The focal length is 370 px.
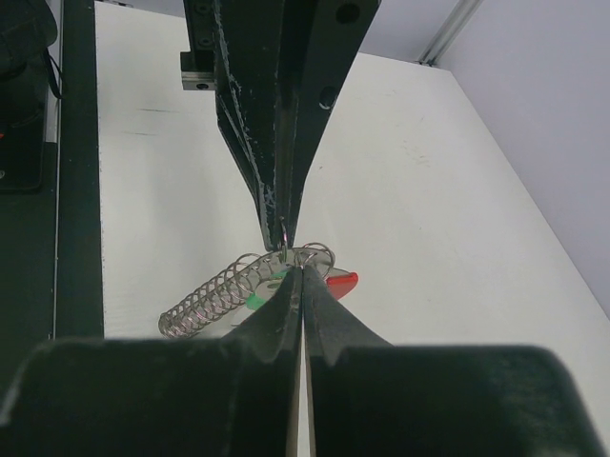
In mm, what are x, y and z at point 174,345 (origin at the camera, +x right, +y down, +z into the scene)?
(-12, 10, 34)

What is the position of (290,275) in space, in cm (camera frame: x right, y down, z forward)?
(-0.6, 1.5, 13.5)

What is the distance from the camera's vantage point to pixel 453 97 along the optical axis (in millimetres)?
771

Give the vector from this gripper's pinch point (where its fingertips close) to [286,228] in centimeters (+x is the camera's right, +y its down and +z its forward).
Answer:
(-0.8, -2.0, 3.1)

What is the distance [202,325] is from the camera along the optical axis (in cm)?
23.5

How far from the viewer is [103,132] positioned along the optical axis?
41.4cm

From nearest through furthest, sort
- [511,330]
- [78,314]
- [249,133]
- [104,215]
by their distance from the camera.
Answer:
[249,133]
[78,314]
[104,215]
[511,330]

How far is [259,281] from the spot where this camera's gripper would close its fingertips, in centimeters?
4.8

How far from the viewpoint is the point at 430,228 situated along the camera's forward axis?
1.759 ft

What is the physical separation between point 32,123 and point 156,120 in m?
0.125

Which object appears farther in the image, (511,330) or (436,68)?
(436,68)

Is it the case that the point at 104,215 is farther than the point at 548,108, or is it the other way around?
the point at 548,108

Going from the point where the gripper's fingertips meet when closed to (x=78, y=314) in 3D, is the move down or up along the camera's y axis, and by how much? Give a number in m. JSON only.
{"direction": "down", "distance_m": 0.052}

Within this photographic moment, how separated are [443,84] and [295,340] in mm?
835

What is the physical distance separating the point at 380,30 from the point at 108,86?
58.0 centimetres

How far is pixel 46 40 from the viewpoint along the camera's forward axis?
0.314 meters

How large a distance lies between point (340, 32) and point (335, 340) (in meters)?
0.102

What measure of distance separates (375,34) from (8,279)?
0.781 m

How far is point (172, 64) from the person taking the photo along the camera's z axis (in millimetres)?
511

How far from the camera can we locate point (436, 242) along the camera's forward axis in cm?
52.6

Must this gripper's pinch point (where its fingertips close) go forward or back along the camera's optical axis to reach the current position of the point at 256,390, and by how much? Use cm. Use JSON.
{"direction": "back", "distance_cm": 10.5}

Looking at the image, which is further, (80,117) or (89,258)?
(80,117)

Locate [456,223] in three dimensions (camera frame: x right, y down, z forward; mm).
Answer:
(228, -16, 563)

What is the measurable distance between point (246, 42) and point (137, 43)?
0.484 m

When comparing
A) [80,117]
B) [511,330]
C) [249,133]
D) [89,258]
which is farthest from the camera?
[511,330]

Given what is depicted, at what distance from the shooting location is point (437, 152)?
64.3 cm

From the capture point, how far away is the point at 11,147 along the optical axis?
1.175 ft
